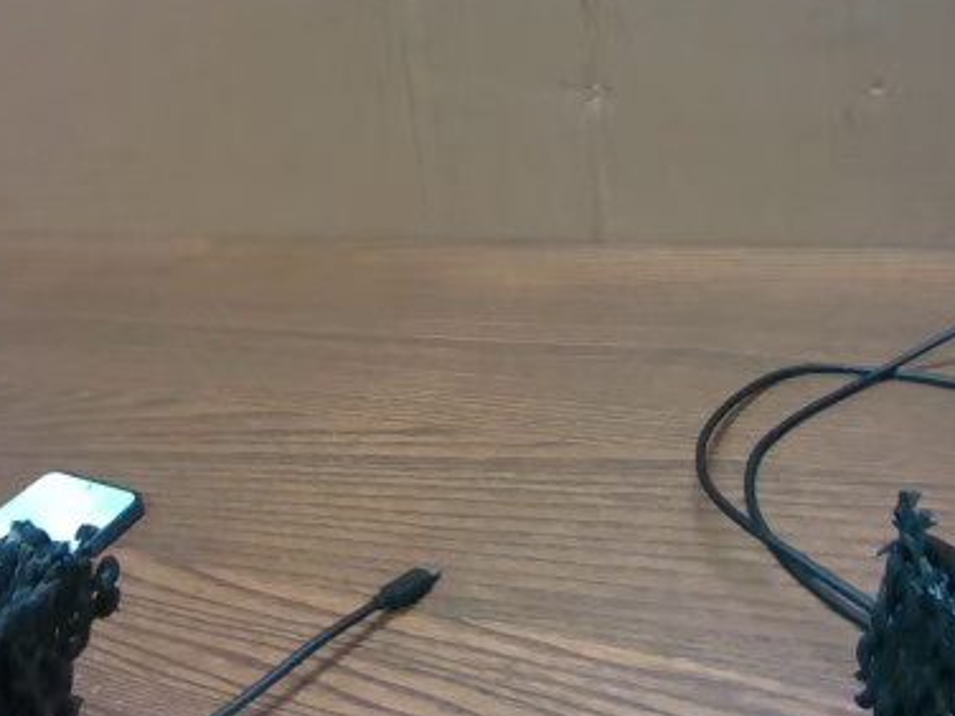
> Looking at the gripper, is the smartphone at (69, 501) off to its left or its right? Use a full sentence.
Relative to the end effector, the smartphone at (69, 501) falls on the left.
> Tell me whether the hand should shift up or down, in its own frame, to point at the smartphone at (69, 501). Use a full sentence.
For pointing at the smartphone at (69, 501), the required vertical shift in the gripper's frame is down.
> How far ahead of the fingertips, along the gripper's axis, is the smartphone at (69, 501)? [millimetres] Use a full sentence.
The axial distance from the jaws to the smartphone at (69, 501) is 268mm.
